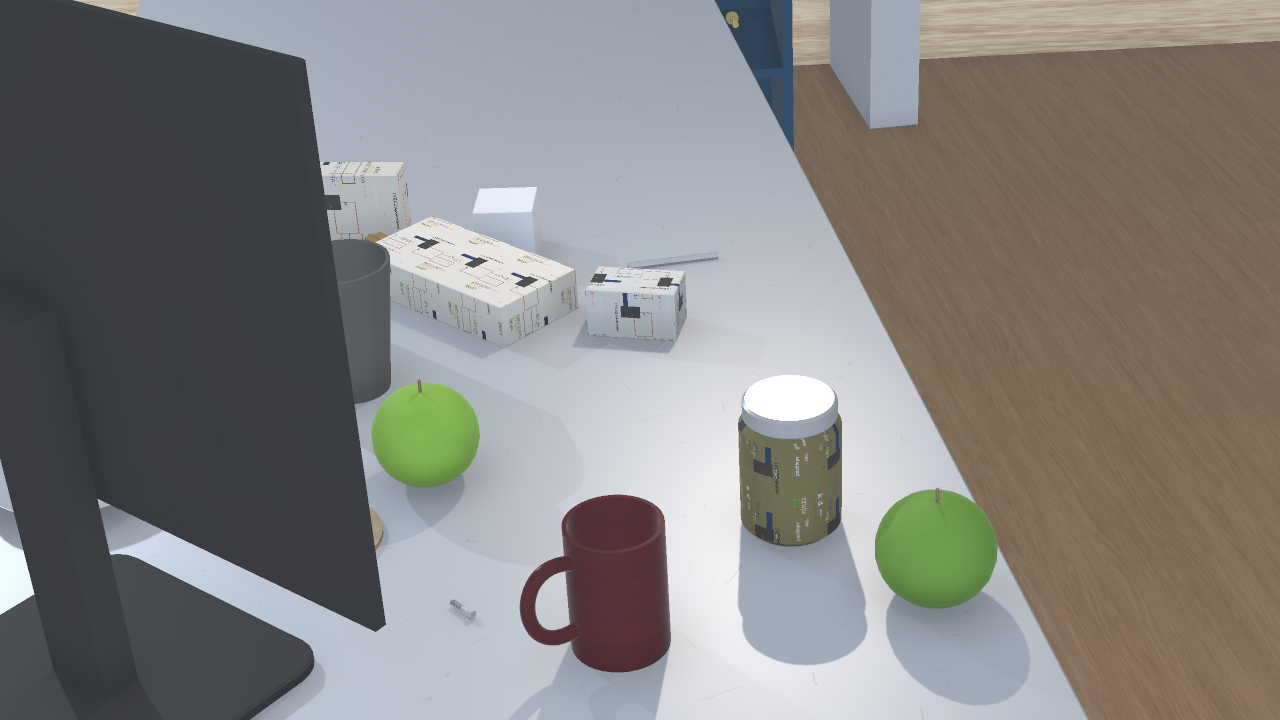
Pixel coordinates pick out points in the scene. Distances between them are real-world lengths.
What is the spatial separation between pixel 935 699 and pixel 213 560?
1.711 ft

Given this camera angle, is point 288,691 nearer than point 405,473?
Yes

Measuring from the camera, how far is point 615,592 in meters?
1.188

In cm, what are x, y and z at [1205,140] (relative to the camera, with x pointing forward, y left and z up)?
(362.7, -108.1, 42.0)

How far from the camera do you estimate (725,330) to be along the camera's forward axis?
161.4 cm

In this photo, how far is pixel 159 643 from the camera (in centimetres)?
125.3

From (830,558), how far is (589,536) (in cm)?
18.5

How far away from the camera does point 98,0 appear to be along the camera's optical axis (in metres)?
4.001

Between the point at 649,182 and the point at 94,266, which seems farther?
the point at 649,182

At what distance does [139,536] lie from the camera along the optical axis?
138.4cm

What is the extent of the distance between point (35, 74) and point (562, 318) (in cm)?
70.2

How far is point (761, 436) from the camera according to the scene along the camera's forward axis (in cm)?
129.4

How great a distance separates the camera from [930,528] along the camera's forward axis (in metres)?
1.223

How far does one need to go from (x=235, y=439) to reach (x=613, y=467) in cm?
45.0

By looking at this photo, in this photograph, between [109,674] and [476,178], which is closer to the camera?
[109,674]

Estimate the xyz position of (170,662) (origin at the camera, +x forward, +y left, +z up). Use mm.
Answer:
(1235, 306, -197)

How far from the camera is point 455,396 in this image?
1.404 meters
